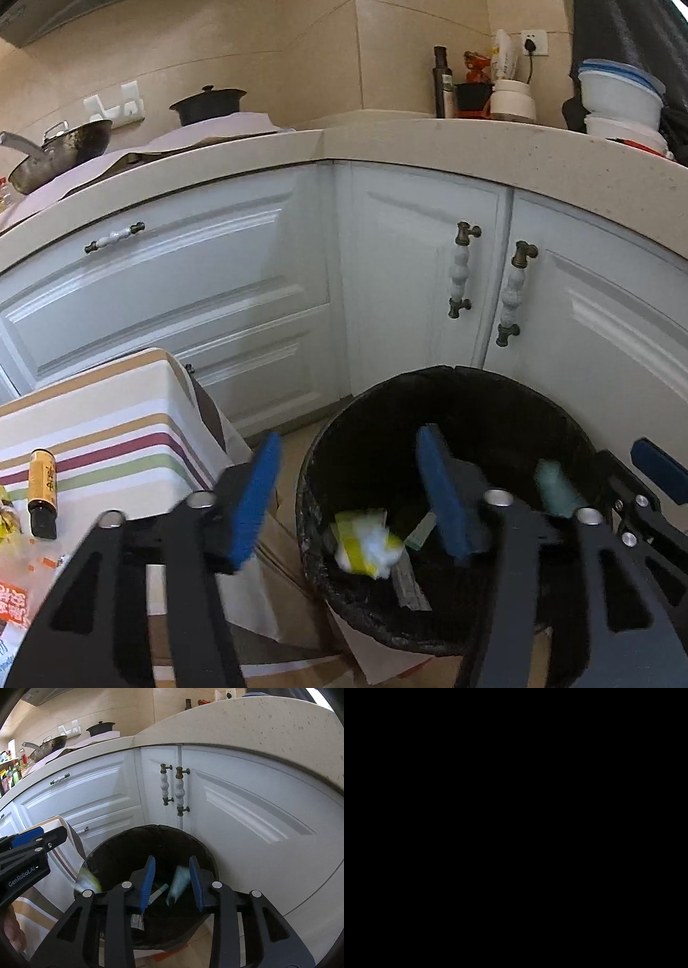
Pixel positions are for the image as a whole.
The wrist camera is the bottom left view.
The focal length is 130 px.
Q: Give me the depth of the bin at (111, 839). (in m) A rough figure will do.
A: Approximately 0.29 m.
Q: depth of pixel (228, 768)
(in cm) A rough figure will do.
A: About 17 cm.
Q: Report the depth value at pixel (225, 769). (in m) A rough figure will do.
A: Estimated at 0.17 m.
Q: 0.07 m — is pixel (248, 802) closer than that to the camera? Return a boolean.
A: False
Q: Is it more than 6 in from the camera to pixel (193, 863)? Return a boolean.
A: False
